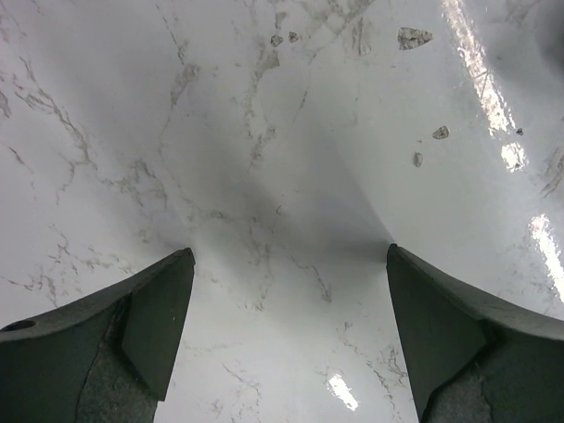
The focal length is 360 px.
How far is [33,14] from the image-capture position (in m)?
0.117

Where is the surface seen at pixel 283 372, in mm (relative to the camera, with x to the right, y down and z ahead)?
(1, 82, 186)

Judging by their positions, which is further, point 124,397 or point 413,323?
point 413,323

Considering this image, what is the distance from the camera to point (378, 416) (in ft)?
0.649

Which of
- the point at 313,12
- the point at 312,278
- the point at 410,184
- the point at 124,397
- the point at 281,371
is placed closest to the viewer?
the point at 124,397

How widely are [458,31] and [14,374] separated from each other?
0.452 feet

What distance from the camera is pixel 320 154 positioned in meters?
0.132

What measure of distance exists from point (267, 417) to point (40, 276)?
138 mm

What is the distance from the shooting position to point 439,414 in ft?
0.315

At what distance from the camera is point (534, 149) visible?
0.127 meters

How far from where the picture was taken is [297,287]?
0.160 meters

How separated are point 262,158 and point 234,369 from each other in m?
0.115

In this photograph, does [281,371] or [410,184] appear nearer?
[410,184]

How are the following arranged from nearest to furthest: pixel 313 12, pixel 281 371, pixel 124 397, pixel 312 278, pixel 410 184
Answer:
pixel 124 397 → pixel 313 12 → pixel 410 184 → pixel 312 278 → pixel 281 371

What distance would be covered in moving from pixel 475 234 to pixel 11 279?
8.00 inches

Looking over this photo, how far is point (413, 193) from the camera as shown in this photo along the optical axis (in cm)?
13.7

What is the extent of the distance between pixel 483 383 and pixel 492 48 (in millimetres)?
100

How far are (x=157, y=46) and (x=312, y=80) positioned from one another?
0.052 meters

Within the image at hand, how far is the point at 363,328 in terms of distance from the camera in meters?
0.169

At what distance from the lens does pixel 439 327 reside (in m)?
0.095

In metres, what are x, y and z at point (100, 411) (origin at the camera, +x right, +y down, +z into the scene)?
(-0.039, 0.044, 0.080)

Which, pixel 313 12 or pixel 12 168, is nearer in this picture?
pixel 313 12

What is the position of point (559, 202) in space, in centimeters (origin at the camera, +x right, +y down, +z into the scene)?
(10.7, -0.3, 13.5)
